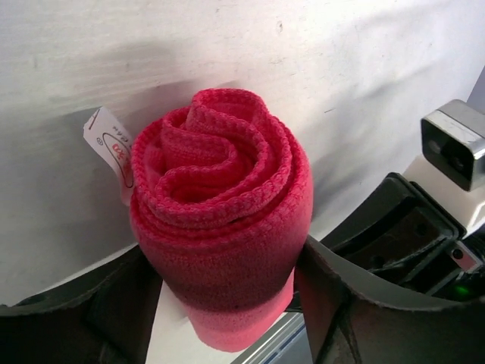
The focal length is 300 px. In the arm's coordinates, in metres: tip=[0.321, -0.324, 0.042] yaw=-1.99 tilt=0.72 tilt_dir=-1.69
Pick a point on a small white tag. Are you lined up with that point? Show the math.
Small white tag: at (104, 134)
Spot straight below the gripper: (231, 233)
Gap right in the picture ≈ -0.037 m
Gap up in the picture ≈ 0.056 m
Picture right, in the arm's axes = (cos(yaw), sin(yaw)) = (cos(-1.99), sin(-1.99)) = (-0.407, -0.913)
Picture up, in the arm's axes = (-sin(yaw), cos(yaw)) = (0.913, -0.407)
Move = gap right * picture right + gap up * picture up = -0.037 * (-0.407, -0.913) + 0.056 * (0.913, -0.407) = (0.066, 0.011) m
Target = tip + move = (0.321, -0.324) + (0.066, 0.011) = (0.387, -0.313) m
Length of the move = sqrt(0.066^2 + 0.011^2) = 0.067 m
Lined up (within 0.02 m)? 0.067 >= 0.02, so no
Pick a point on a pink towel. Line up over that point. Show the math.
Pink towel: at (221, 205)
Spot straight below the gripper: (231, 233)
Gap right in the picture ≈ -0.026 m
Gap up in the picture ≈ 0.054 m
Picture right, in the arm's axes = (cos(yaw), sin(yaw)) = (cos(-1.99), sin(-1.99)) = (-0.407, -0.913)
Picture up, in the arm's axes = (-sin(yaw), cos(yaw)) = (0.913, -0.407)
Move = gap right * picture right + gap up * picture up = -0.026 * (-0.407, -0.913) + 0.054 * (0.913, -0.407) = (0.060, 0.002) m
Target = tip + move = (0.321, -0.324) + (0.060, 0.002) = (0.381, -0.322) m
Length of the move = sqrt(0.060^2 + 0.002^2) = 0.060 m
Already lined up (within 0.02 m)? 0.060 >= 0.02, so no
